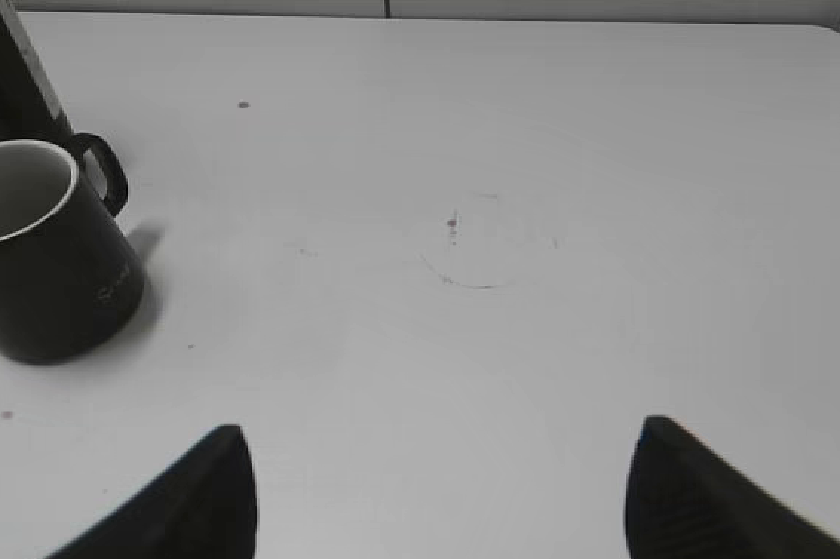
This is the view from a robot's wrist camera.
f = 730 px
<question>Specify the displacement of the fingertips to the bottle, resolved along the gripper's left-right, up-down and forward-back axes.</question>
<answer>25.1 cm to the left; 1.6 cm up; 36.5 cm forward.</answer>
<question>How far does the arm still need to advance before the fingertips are even with the mug?</question>
<answer>Approximately 24.5 cm.</answer>
<question>The mug, left or right of the fingertips, and how much?</question>
<answer>18.6 cm to the left.</answer>
